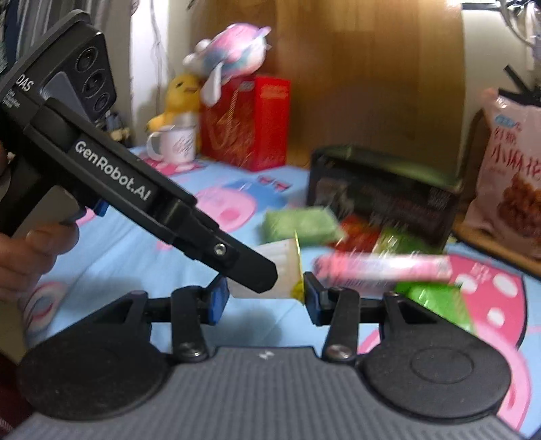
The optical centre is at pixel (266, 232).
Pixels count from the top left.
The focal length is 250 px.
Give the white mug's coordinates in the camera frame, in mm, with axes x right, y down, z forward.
(-189, -167, 519)
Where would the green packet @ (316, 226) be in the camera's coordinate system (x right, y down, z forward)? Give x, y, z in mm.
(56, 11, 262)
